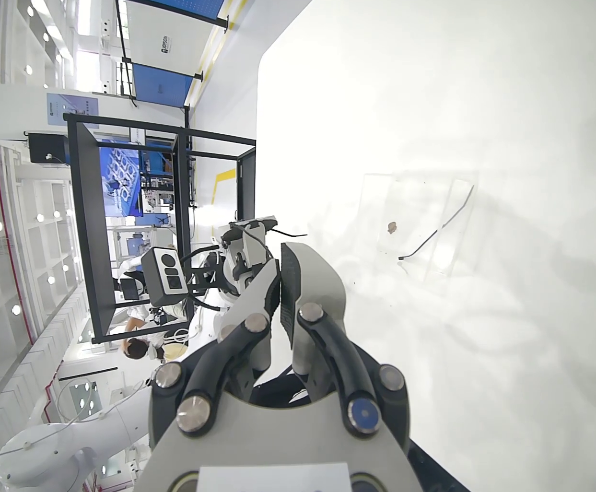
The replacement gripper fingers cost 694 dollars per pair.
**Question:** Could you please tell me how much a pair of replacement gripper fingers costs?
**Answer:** 694 dollars

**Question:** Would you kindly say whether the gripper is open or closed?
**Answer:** Closed, or very nearly so.

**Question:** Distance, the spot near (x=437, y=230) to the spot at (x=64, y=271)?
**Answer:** 579.0 cm

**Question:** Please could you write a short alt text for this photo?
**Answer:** A sideways view from a robot gripper over a white tabletop, with a bright workshop in the background.

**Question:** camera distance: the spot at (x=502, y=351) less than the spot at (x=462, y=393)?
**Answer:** yes

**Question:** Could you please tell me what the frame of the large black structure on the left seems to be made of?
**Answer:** It seems to be made of black-painted metal.

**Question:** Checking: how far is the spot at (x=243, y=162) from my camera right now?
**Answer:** 106.7 cm

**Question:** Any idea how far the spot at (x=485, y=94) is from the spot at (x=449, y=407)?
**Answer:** 29.8 cm

